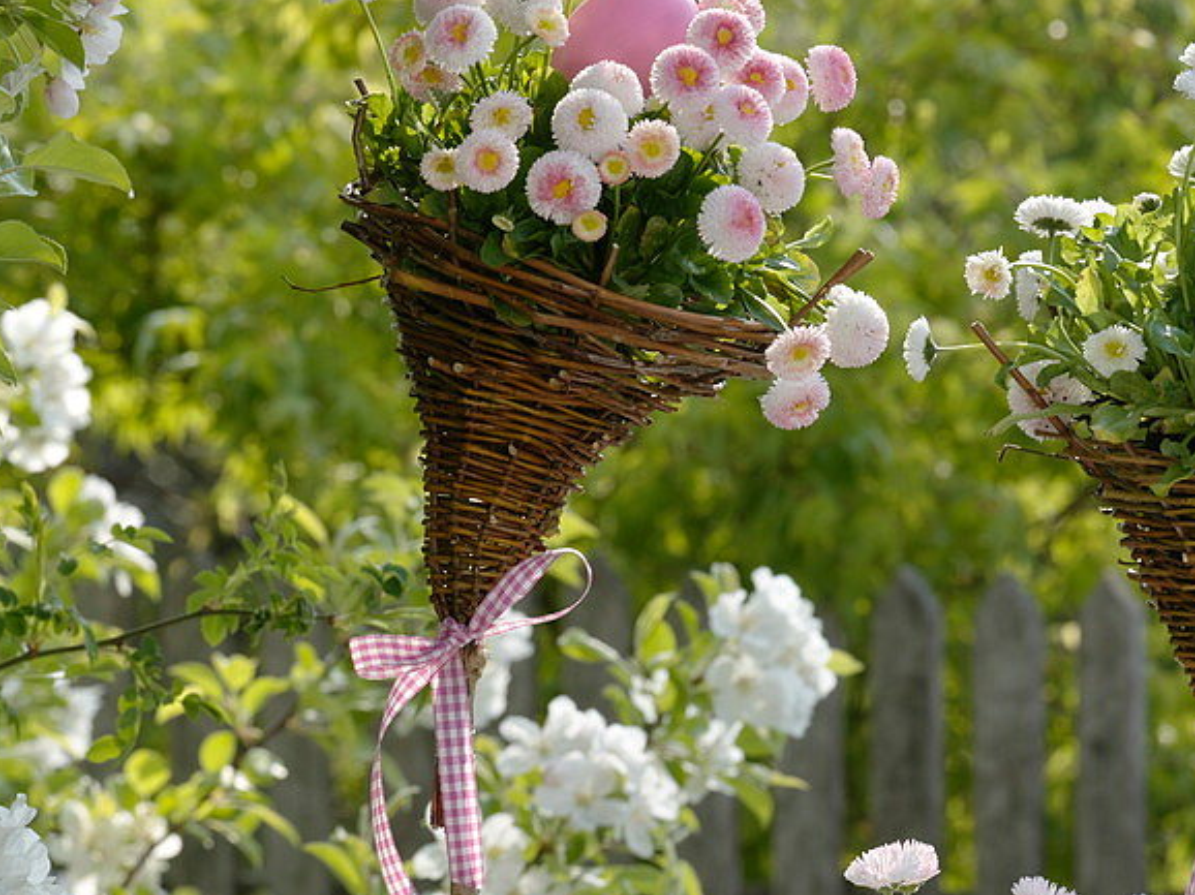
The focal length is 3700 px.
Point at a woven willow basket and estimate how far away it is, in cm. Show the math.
Pixel: (526, 387)
Edges: (431, 602), (581, 278)
Span in pixels = √((581 - 431)² + (602 - 278)²) = 357 px
Real span ≈ 15.5 cm
Distance = focal length · real span / span in pixels = 3700 · 15.5 / 357 = 160.6 cm
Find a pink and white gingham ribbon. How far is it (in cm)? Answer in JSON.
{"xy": [451, 745], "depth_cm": 166.5}
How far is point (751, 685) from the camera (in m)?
2.11
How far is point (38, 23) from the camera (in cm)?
145.2
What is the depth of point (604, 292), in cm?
155.4
